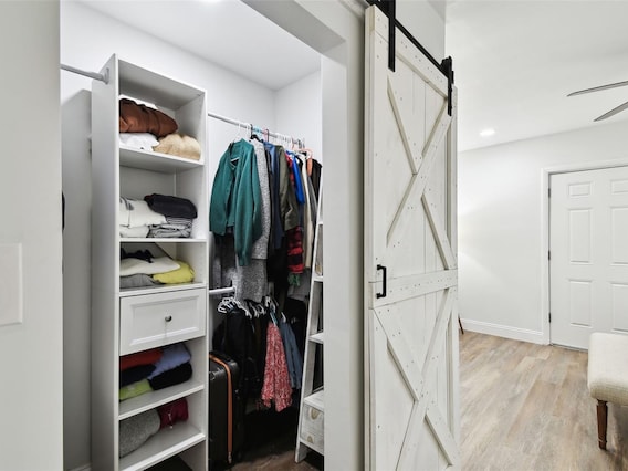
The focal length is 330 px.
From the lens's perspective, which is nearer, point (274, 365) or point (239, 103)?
point (274, 365)

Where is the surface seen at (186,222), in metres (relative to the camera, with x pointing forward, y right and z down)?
(1.79, -0.69, -0.07)

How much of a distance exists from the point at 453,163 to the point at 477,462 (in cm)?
176

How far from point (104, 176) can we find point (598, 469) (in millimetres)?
3098

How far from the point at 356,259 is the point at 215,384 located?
1.19 m

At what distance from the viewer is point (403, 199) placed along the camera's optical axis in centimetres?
136

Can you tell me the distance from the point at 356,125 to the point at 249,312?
1.39m

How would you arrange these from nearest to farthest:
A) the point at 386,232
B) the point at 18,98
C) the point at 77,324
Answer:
the point at 18,98 → the point at 386,232 → the point at 77,324

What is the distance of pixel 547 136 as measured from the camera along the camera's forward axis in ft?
12.3

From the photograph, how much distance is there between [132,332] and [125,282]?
24cm

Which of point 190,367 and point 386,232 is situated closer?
point 386,232

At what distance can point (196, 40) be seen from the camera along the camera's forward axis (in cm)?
203

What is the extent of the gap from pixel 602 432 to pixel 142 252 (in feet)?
9.68

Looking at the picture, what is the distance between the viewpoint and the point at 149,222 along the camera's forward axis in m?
1.64

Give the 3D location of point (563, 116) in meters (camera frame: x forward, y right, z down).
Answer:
(3.19, 2.49, -1.19)

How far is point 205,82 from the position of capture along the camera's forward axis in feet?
7.37

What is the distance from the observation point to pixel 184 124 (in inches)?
76.1

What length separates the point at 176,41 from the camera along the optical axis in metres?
2.05

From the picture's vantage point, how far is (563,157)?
145 inches

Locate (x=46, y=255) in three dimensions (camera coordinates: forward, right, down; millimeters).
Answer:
(536, -429, 33)

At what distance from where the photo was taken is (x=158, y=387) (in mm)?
1693

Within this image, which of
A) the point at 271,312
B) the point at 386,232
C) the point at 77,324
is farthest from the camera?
the point at 271,312

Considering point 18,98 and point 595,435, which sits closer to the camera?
point 18,98
